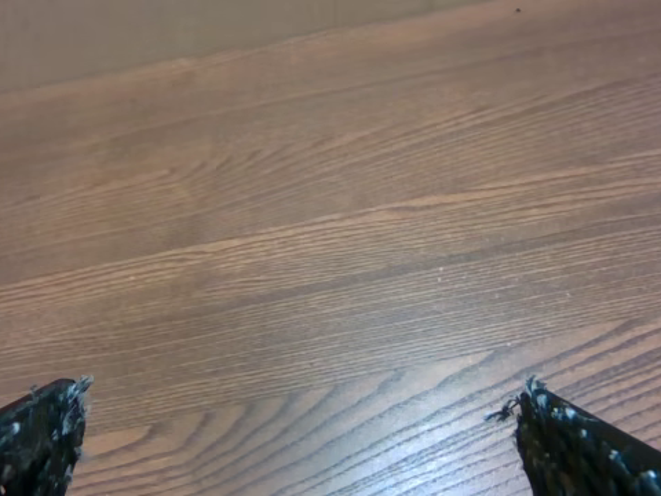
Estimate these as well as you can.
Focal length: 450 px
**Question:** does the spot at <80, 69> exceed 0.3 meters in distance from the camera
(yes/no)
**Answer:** Yes

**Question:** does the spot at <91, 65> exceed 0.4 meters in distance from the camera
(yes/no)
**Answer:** Yes

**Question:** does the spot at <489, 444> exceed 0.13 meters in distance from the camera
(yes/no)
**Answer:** Yes

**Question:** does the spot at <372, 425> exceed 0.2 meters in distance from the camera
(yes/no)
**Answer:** Yes

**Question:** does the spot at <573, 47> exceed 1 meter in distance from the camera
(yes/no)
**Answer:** No

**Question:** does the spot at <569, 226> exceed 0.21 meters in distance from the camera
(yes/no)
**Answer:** Yes

